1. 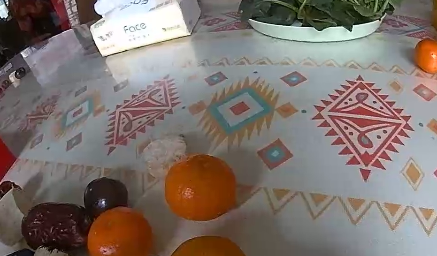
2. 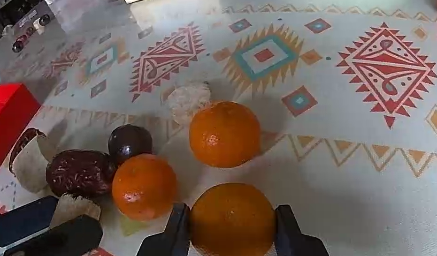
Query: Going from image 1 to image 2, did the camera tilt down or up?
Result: down
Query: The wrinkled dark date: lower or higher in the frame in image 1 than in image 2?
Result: lower
